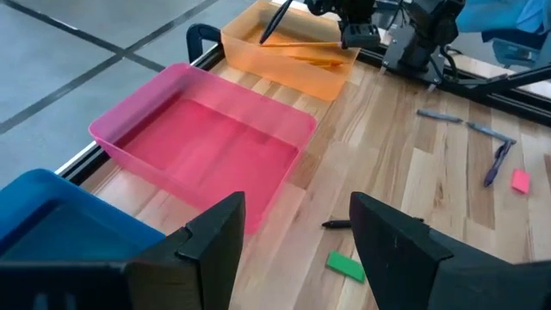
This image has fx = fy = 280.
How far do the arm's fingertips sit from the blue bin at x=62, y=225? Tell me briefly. About 0.361 m straight-line.
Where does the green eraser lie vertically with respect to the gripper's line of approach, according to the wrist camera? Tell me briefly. Moving 0.183 m down aligns it.
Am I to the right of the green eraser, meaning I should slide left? nope
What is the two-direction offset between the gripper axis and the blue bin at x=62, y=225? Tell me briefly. Shift 0.273 m left and 0.137 m down.
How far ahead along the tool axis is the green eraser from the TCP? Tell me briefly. 0.180 m or so.
